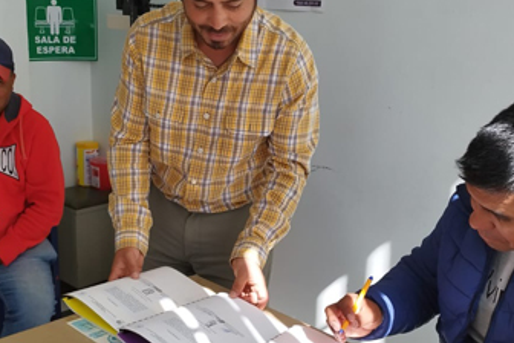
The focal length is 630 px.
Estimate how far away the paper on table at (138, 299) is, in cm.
145.3
